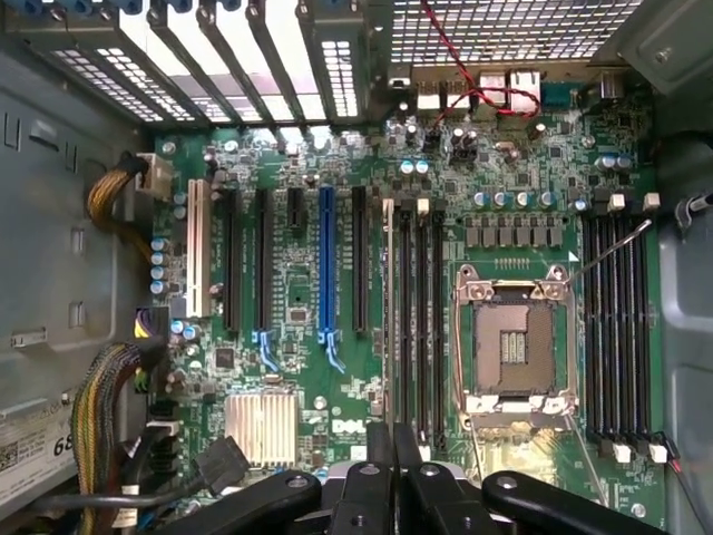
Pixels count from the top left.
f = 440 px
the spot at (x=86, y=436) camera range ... 8 in
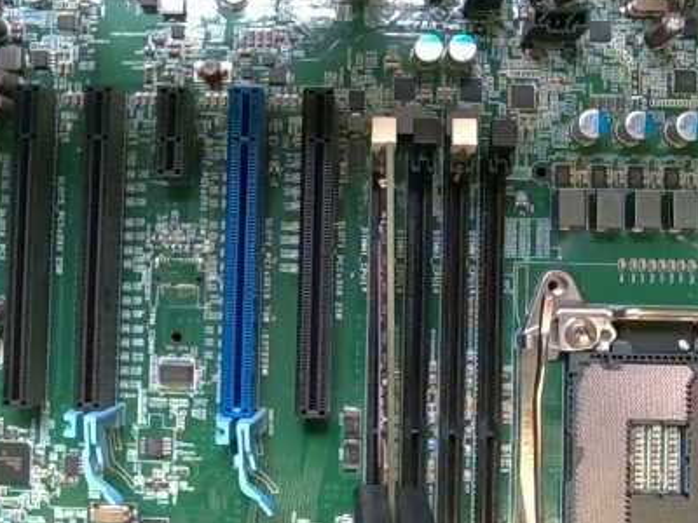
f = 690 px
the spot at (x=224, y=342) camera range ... 7 in
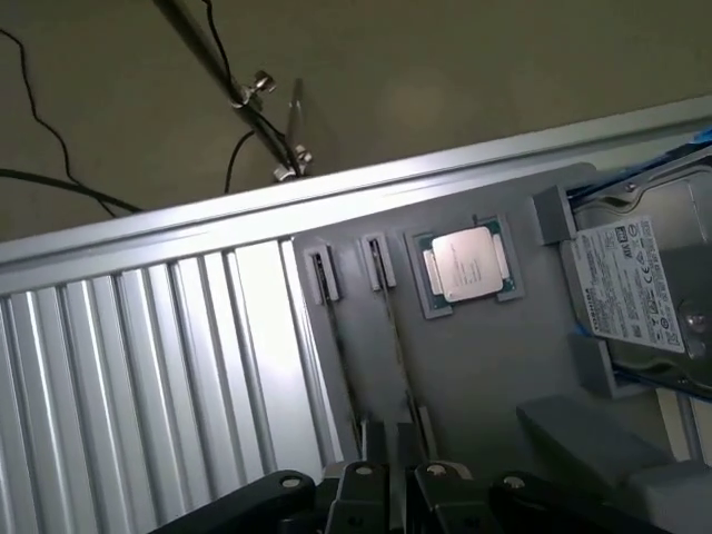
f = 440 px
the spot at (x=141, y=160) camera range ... 45 in
